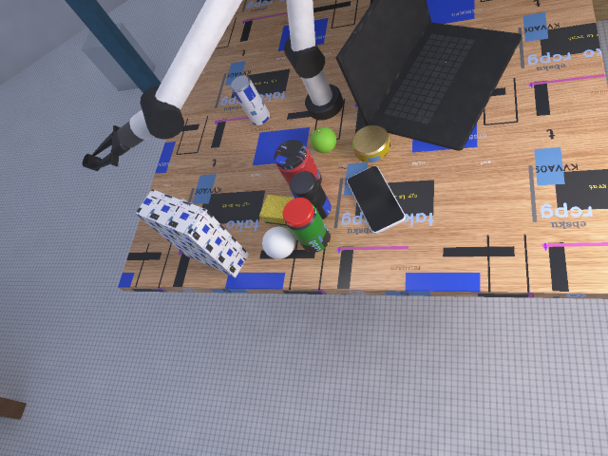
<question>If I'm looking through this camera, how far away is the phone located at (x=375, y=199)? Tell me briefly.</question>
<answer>Depth: 1.08 m.</answer>
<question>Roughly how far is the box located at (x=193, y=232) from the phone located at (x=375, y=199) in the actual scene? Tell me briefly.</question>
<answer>Around 0.39 m.</answer>
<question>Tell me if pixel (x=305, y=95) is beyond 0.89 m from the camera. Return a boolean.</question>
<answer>True</answer>
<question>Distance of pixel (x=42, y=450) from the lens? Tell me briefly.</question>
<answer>Around 2.07 m.</answer>
